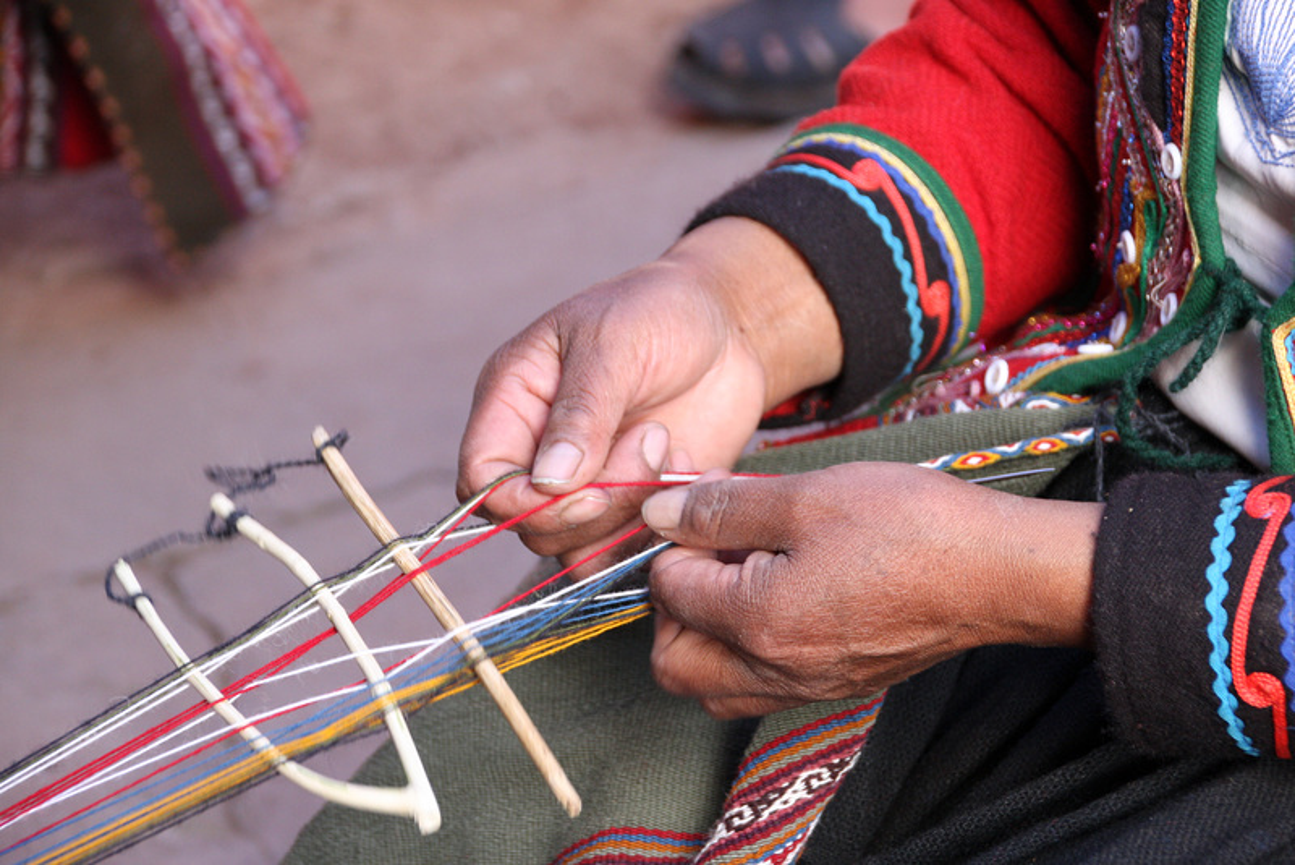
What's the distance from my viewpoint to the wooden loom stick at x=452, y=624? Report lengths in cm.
47.8 centimetres

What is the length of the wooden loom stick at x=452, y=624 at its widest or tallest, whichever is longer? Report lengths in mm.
123 millimetres

